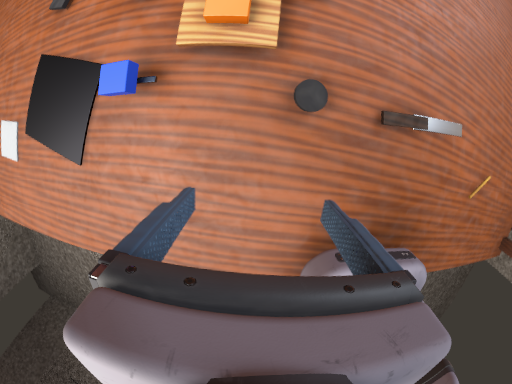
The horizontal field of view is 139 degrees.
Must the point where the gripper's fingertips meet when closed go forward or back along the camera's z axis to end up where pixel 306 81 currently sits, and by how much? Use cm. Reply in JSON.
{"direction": "forward", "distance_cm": 9.5}

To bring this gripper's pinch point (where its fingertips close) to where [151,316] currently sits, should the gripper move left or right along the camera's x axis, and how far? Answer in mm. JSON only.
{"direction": "left", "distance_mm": 34}

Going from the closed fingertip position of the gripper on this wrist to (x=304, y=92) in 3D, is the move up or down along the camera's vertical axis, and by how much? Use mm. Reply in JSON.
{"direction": "up", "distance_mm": 172}

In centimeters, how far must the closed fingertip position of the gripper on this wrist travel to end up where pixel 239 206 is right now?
21.3

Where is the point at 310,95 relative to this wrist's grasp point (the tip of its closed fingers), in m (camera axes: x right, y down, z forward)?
(0.084, -0.167, 0.100)

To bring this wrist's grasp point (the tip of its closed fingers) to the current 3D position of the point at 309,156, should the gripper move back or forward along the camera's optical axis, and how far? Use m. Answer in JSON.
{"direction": "forward", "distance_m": 0.178}

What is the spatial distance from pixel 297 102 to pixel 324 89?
0.170ft

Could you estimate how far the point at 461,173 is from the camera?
391mm

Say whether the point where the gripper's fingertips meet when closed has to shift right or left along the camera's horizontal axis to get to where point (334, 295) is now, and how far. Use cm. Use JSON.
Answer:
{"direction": "right", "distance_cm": 2.4}

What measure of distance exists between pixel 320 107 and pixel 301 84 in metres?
0.049

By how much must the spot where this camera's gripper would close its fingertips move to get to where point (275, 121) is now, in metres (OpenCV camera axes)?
(0.031, -0.140, 0.158)

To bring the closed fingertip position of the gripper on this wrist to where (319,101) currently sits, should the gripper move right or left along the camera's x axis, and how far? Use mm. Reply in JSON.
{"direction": "right", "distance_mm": 99}

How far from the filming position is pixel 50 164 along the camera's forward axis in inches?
15.02

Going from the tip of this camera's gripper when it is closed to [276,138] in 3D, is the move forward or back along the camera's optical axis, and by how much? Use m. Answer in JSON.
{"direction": "forward", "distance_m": 0.167}

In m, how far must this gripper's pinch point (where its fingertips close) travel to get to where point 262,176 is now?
0.195

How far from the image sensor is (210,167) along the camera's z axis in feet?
1.286

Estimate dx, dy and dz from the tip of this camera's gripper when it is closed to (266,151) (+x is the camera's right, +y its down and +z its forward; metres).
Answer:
(0.016, -0.087, 0.175)

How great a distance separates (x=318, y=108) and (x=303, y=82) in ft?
0.162

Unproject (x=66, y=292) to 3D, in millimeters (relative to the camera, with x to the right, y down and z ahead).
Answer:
(-2425, 1286, 1714)

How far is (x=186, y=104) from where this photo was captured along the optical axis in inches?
13.93
